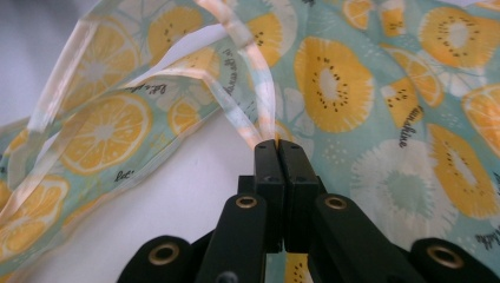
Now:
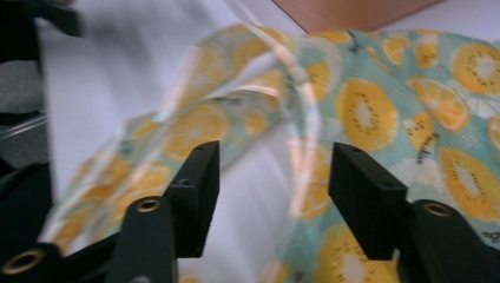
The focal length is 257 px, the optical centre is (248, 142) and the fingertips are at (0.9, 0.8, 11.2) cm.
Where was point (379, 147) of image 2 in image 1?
[350, 128]
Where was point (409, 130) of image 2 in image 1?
[389, 101]
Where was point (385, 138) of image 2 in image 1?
[358, 114]
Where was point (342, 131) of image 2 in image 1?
[304, 108]
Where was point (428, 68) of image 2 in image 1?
[396, 38]
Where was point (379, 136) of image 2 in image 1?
[350, 112]
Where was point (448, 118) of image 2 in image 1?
[424, 93]
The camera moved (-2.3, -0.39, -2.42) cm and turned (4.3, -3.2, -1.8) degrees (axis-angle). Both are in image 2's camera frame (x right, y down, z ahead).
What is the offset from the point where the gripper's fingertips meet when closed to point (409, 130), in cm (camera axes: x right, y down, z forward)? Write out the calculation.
Same point in image 1: (389, 101)
Lens distortion: small
With the camera's turn undone = (389, 101) rotated by (-4.3, 3.2, 1.8) degrees = (408, 124)
Shift in y = 124 − 130 = -6 px, too small to triangulate
Depth by eye ≈ 16.7 cm
Right of the camera = (x − centre x) × depth / focal length = (409 − 248) × 16.7 / 257 = 10.5 cm
Down from the camera = (y − centre y) × depth / focal length = (130 − 142) × 16.7 / 257 = -0.8 cm
Offset = (right, down, depth) − fingertips = (10.5, -0.8, 16.7) − (0.9, 0.8, 11.2) = (9.6, -1.6, 5.5) cm
Would closing now pinch that exact spot? no
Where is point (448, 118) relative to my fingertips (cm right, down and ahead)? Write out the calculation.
Same point in image 1: (424, 93)
Lens distortion: small
With the camera's turn undone = (424, 93) rotated by (-4.3, 3.2, 1.8) degrees = (445, 117)
Shift in x = 445 − 448 = -3 px, too small to triangulate
Depth by eye ≈ 17.0 cm
Right of the camera ≈ 13.4 cm
Down from the camera ≈ -1.6 cm
Offset = (right, down, depth) − fingertips = (13.4, -1.6, 17.0) − (0.9, 0.8, 11.2) = (12.5, -2.4, 5.8) cm
Would closing now pinch that exact spot? no
